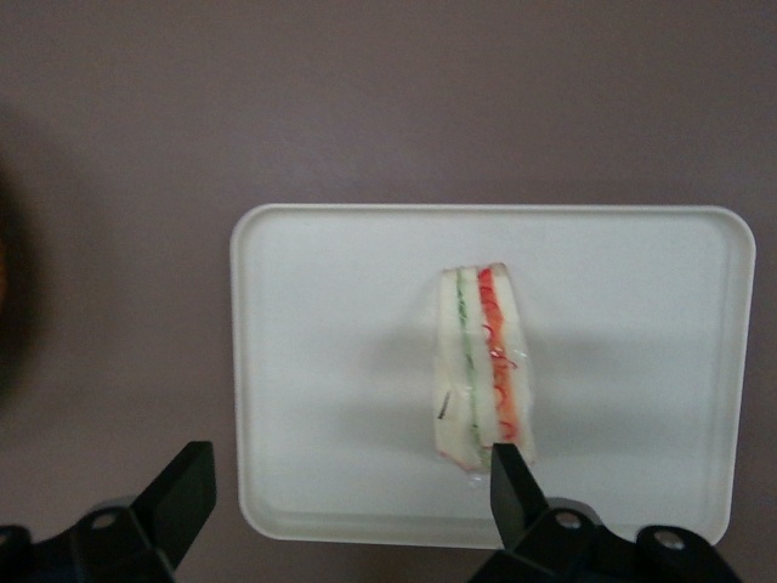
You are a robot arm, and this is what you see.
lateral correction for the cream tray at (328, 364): Left
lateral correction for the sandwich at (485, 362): Right
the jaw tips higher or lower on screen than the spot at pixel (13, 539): Higher
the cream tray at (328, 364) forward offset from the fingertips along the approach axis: 0.200 m
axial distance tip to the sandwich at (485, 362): 0.153 m
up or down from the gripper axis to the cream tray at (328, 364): Down
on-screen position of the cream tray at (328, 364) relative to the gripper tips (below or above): Above
